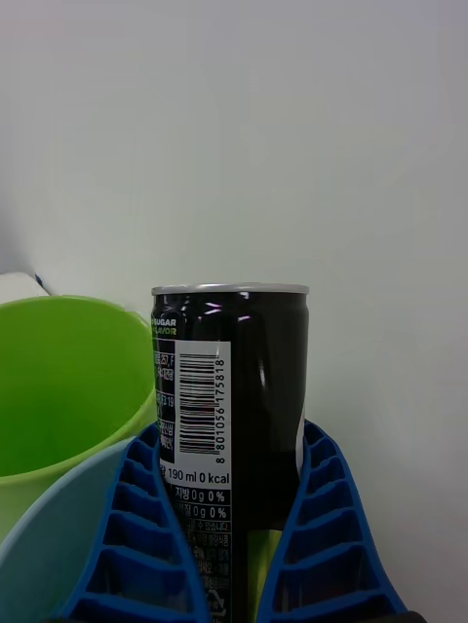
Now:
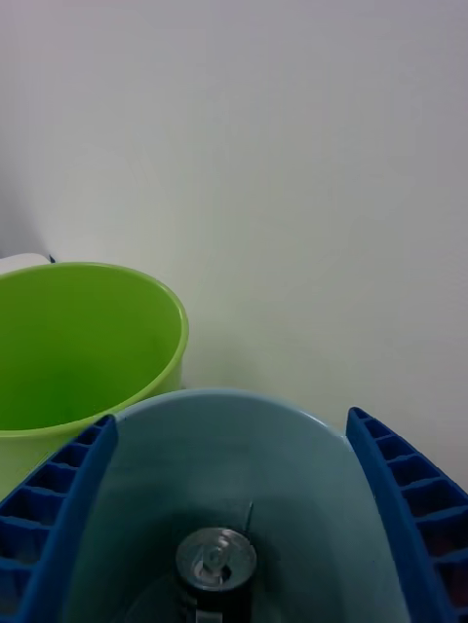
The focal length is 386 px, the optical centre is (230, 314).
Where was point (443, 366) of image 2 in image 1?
[414, 400]
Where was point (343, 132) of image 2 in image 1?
[315, 174]
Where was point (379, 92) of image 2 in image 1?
[347, 139]
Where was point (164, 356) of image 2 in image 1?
[144, 388]
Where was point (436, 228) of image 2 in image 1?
[403, 269]
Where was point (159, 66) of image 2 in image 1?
[140, 101]
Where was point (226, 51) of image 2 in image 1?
[203, 91]
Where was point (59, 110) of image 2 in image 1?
[45, 136]
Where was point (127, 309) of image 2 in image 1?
[108, 340]
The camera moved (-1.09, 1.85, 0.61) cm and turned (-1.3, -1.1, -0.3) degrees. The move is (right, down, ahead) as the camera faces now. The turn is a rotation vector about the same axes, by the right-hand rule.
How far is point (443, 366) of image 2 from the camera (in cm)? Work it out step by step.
Same point in image 1: (414, 400)
Lens distortion: small
Without the rotation = (414, 400) rotated by (1.3, 1.1, 0.3) degrees = (422, 393)
Shift in y = 393 - 366 = 27 px
Pixels from centre = 393 - 314 = 79 px
Depth = (focal length * move down - pixels from centre * move ahead) / shift = (386 * 1.85 - 79 * 0.61) / 27 = (714.1 - 48.19) / 27 = 665.91 / 27 = 24.7 cm
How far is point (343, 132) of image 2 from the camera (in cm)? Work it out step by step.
Same point in image 1: (315, 174)
Lens distortion: small
Without the rotation = (315, 174) rotated by (1.3, 1.1, 0.3) degrees = (324, 164)
Shift in y = 164 - 132 = 32 px
Pixels from centre = 164 - 314 = -150 px
Depth = (focal length * move down - pixels from centre * move ahead) / shift = (386 * 1.85 - (-150) * 0.61) / 32 = (714.1 - (-91.5)) / 32 = 805.6 / 32 = 25.2 cm
